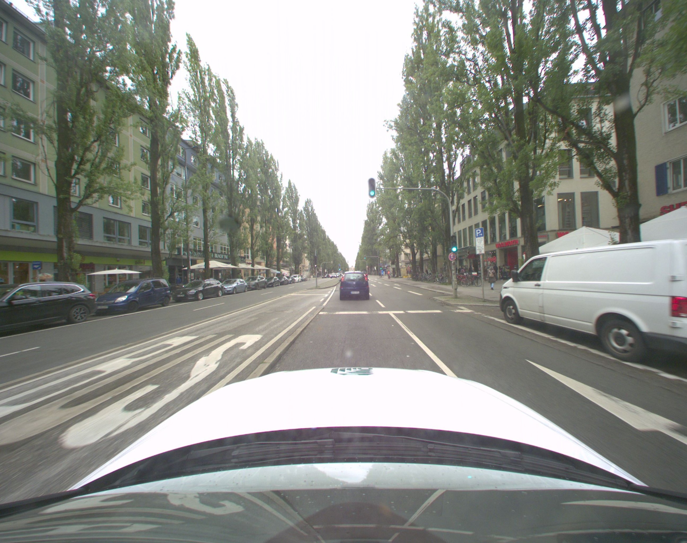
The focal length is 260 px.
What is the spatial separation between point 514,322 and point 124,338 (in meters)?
10.6

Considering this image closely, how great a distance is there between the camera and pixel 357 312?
9.69 meters

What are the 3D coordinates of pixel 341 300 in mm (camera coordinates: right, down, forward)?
(-378, 1645, 14089)

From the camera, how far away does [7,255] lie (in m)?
16.3

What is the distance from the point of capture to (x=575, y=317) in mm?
5129

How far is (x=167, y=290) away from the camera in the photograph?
1557 cm

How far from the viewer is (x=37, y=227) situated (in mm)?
18101

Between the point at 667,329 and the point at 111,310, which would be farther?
the point at 111,310

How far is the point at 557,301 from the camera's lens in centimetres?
557

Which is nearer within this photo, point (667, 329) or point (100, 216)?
point (667, 329)

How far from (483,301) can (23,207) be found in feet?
102

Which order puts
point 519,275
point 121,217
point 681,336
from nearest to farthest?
point 681,336, point 519,275, point 121,217

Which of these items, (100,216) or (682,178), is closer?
(682,178)

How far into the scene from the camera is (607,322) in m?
4.52

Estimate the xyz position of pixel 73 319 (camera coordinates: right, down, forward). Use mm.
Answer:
(-10667, 1902, 9960)

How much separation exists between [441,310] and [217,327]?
300 inches

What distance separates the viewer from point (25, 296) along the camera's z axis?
8.76 m

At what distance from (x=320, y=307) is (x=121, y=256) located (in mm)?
24196

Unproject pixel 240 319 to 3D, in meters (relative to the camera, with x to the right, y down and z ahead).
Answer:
(-3.65, 1.64, 8.73)

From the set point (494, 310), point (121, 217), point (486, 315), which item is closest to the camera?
point (486, 315)

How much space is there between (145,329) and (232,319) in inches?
98.6

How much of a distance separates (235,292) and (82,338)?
16998mm

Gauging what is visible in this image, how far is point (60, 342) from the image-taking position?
6797 mm
